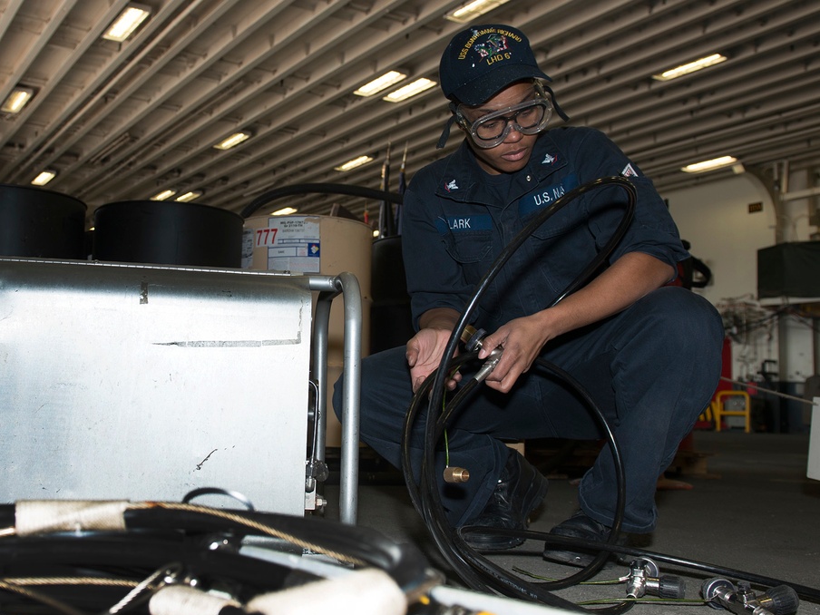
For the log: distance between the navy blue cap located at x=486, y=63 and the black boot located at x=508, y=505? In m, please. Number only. 0.99
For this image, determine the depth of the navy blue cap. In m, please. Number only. 2.52
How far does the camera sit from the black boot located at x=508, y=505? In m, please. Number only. 2.60
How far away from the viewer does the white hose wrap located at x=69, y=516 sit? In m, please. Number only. 1.47
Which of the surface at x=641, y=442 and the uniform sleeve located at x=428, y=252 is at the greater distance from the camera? uniform sleeve located at x=428, y=252
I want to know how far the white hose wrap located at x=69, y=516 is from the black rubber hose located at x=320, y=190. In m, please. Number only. 2.58
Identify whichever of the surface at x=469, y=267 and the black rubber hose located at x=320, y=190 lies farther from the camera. black rubber hose located at x=320, y=190
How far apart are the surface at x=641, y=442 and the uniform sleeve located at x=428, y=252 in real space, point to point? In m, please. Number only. 0.76
